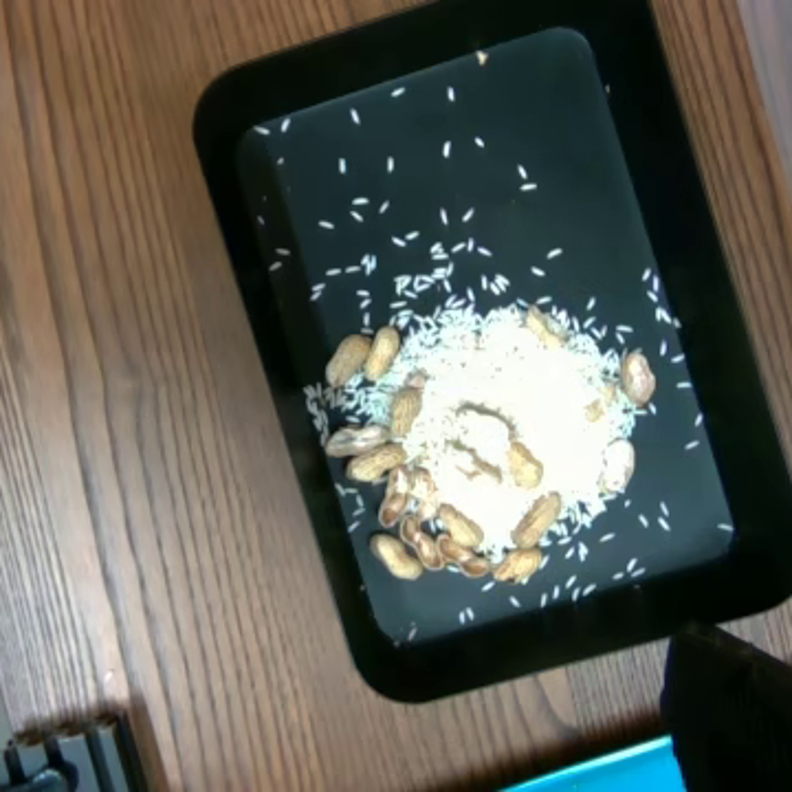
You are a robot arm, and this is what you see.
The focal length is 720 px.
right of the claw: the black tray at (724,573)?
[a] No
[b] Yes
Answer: b
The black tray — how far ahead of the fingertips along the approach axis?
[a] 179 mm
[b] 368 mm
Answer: a
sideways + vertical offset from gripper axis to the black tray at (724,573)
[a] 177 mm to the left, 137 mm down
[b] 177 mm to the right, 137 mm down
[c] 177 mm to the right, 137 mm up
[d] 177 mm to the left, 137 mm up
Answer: b
